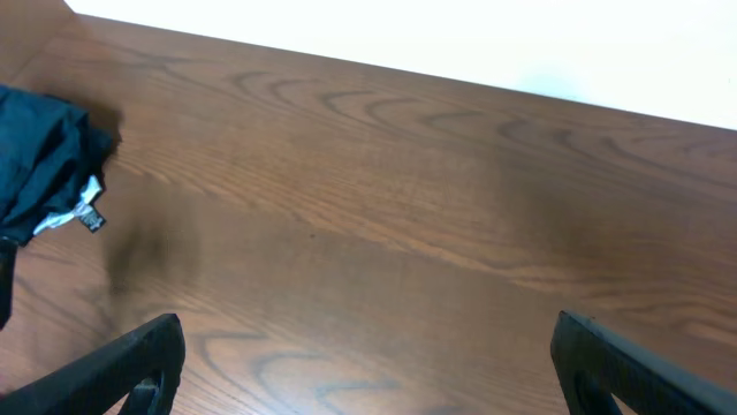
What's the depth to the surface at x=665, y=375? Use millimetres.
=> The camera is 64 mm from the surface at x=665, y=375.
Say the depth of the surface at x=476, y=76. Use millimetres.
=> 687 mm from the camera.
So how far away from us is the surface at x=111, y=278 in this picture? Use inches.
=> Estimated at 23.8 in.
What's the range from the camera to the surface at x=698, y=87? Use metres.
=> Estimated at 0.562 m.
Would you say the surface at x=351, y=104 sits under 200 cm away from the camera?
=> yes
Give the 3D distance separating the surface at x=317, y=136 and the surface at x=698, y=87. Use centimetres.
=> 60.8 cm
